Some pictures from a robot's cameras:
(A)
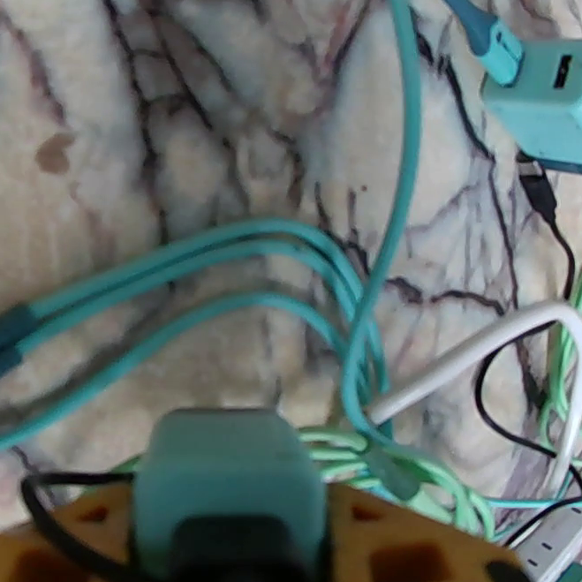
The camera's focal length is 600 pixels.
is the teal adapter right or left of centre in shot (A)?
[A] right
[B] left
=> A
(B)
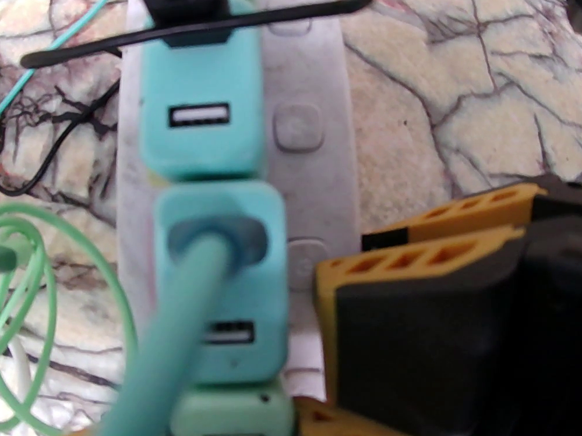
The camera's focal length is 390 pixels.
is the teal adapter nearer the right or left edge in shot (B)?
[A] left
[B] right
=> A
